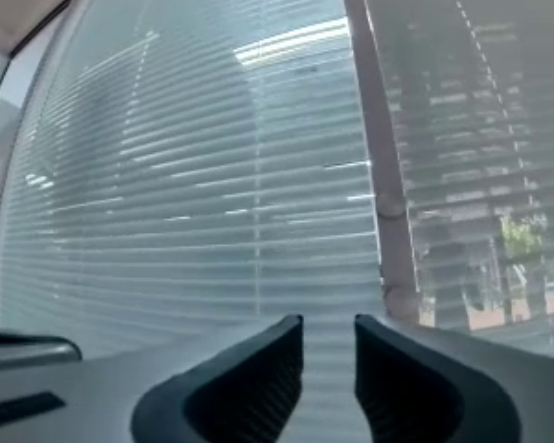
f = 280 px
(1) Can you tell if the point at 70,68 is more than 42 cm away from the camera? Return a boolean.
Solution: True
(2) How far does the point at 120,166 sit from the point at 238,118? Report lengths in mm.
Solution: About 218 mm.
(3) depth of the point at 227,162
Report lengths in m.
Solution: About 0.344 m.
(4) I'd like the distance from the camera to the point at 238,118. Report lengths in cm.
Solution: About 34.9 cm.
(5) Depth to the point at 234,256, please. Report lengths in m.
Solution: About 0.320 m.
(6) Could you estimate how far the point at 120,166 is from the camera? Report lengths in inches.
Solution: About 16.6 in.
